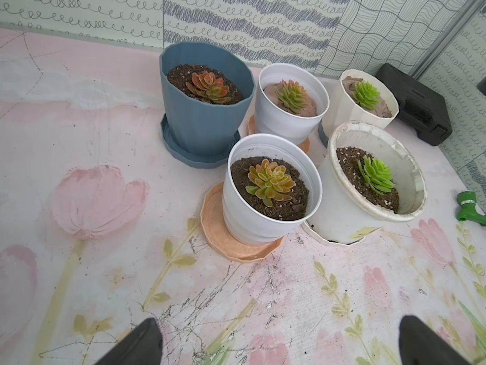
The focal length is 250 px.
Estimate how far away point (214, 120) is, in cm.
35.2
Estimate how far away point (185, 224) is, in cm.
36.6
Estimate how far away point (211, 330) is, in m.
0.311
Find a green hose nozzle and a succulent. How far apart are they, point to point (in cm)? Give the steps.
Green hose nozzle: pixel (468, 213), depth ≈ 60.8 cm
Succulent: pixel (266, 175), depth ≈ 31.6 cm
Difference in the image plane ≈ 48.3 cm
Depth difference = 60.8 - 31.6 = 29.2 cm
Distance = √(difference in the image plane² + depth difference²) = √(48.3² + 29.2²) = 56.4 cm
